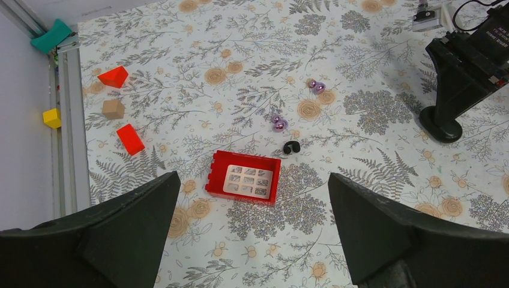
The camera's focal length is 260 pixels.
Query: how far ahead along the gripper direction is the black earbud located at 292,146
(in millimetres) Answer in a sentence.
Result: The black earbud located at 292,146 lies ahead of the gripper tips, along the gripper axis, by 181 millimetres.
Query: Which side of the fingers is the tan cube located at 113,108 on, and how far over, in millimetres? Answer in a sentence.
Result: The lateral shift required before the jaws line up with the tan cube located at 113,108 is 237 millimetres left.
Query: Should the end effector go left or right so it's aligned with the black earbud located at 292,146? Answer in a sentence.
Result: The lateral correction needed for the black earbud located at 292,146 is to the right.
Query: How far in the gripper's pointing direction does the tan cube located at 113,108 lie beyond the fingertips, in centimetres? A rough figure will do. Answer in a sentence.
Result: Measured along the approach axis, the fingertips are short of the tan cube located at 113,108 by 24 centimetres.
